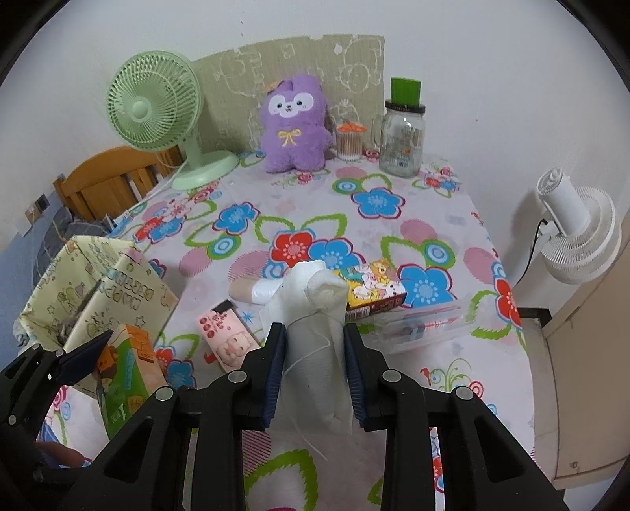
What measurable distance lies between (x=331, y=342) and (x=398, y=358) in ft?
0.41

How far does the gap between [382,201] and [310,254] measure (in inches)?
6.25

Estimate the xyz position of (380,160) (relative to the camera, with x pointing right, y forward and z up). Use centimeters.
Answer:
(12.9, 41.9, 20.8)

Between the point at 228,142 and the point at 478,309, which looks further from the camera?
the point at 228,142

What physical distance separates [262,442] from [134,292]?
179 mm

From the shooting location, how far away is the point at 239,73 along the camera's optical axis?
40.5cm

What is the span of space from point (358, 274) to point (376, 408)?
0.17 m

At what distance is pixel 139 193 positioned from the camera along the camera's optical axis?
67.4 centimetres

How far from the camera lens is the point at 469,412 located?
0.05m

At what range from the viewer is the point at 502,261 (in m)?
0.67

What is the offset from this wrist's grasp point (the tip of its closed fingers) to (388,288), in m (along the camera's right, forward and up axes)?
(0.069, 0.088, 0.019)

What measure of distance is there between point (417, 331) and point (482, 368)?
86 millimetres

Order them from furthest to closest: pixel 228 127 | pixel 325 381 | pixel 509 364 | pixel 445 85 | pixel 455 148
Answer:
pixel 228 127 > pixel 455 148 > pixel 445 85 > pixel 509 364 > pixel 325 381

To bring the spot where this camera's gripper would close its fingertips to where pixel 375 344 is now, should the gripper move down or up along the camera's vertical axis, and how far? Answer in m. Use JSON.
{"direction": "down", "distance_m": 0.029}

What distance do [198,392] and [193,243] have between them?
301mm

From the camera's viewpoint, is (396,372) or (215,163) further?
(215,163)

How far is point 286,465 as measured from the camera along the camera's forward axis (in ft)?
0.47

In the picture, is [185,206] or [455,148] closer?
[185,206]

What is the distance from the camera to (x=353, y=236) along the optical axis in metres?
0.31

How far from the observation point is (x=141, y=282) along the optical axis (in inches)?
7.73

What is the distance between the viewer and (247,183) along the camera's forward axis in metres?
0.43

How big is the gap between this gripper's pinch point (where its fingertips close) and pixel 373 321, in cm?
10.6

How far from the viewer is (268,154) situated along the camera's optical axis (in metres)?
0.43

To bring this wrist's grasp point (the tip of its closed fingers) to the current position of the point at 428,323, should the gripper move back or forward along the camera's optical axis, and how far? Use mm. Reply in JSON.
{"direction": "forward", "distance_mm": 60}

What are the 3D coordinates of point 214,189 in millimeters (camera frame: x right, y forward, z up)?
(-197, 436, 160)

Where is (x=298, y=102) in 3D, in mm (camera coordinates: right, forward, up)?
(-28, 385, 319)

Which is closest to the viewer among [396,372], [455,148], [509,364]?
[396,372]
